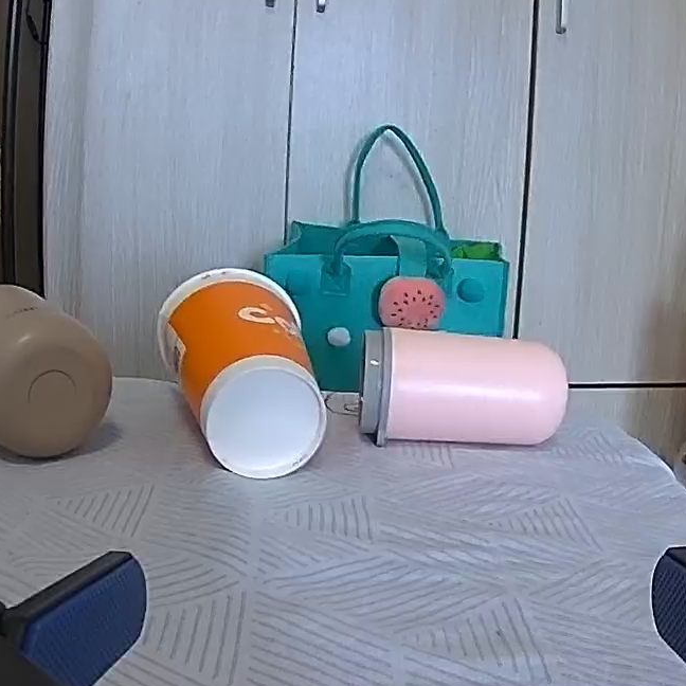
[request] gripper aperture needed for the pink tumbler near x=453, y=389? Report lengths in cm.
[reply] 6.0 centimeters
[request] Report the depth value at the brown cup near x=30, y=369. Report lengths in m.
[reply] 0.351 meters
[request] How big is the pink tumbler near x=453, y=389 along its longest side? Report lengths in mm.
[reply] 113 millimeters
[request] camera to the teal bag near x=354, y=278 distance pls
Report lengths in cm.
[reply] 92.4 centimeters
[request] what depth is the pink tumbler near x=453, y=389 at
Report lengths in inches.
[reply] 16.7 inches
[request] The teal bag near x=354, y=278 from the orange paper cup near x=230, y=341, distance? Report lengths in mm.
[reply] 547 millimeters
